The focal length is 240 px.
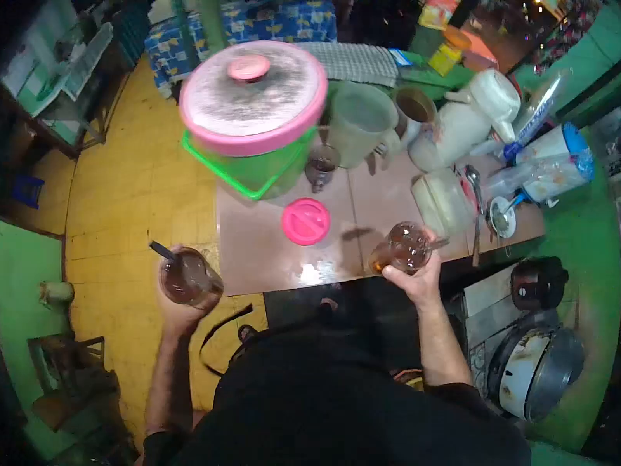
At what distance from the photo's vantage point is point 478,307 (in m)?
0.879

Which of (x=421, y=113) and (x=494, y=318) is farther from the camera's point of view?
(x=494, y=318)

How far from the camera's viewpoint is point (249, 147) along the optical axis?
334 mm

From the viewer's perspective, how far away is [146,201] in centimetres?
144.4

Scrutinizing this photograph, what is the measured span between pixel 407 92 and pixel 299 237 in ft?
1.654

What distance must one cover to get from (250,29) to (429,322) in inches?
68.57

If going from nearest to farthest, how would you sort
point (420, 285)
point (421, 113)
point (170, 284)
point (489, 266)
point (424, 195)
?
point (170, 284)
point (420, 285)
point (421, 113)
point (424, 195)
point (489, 266)

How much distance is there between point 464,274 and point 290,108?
65.00 inches

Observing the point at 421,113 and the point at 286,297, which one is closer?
the point at 421,113

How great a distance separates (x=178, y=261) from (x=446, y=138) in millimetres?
688

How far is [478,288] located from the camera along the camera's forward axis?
89.2cm

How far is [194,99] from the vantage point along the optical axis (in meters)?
0.325

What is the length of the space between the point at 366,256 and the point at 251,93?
51.0 centimetres

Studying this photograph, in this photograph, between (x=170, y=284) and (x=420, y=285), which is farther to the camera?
(x=420, y=285)

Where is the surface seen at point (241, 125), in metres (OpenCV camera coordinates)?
(-0.106, -0.159, 0.324)

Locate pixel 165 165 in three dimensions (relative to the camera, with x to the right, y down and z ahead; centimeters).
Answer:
(-108.6, -49.1, 150.1)

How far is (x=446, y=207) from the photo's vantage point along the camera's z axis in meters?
0.640

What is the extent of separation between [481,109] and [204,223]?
4.949 ft

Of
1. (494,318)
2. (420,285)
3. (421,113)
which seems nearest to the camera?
(420,285)

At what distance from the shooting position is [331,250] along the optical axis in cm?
66.0

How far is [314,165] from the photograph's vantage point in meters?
0.671

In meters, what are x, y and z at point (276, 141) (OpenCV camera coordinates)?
(-0.053, -0.136, 0.340)

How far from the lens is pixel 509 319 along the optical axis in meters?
0.855
